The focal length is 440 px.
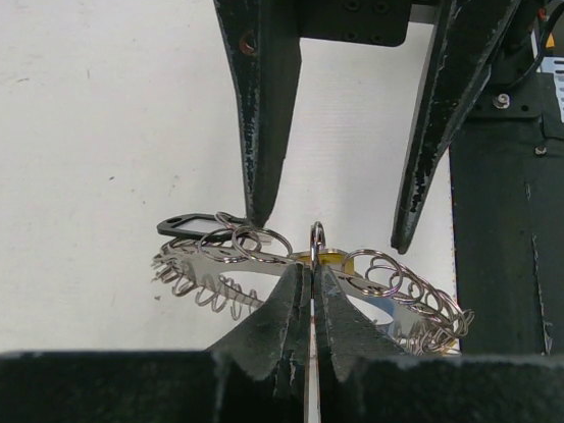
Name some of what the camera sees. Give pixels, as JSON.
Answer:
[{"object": "keyring", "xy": [207, 283]}]

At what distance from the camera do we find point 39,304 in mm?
363

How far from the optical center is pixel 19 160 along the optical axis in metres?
0.417

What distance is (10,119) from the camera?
436mm

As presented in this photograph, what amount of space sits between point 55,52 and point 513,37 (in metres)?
0.438

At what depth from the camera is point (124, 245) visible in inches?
14.65

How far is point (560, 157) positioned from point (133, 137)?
1.219ft

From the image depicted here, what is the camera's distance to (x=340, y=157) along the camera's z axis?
37.9cm

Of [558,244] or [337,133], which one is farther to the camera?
[337,133]

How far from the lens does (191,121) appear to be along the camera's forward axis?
41.0 centimetres

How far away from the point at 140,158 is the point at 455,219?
0.274 m

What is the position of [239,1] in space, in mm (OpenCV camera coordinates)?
(-11, -54, 116)

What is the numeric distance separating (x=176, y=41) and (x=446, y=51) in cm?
39.2

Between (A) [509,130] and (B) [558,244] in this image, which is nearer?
(B) [558,244]

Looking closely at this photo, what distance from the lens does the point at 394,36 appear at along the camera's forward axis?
0.157 meters

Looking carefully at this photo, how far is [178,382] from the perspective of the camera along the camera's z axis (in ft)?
0.109

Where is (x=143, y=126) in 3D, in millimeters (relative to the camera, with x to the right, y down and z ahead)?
(-125, -77, 414)

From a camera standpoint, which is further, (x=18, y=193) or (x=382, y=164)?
(x=18, y=193)
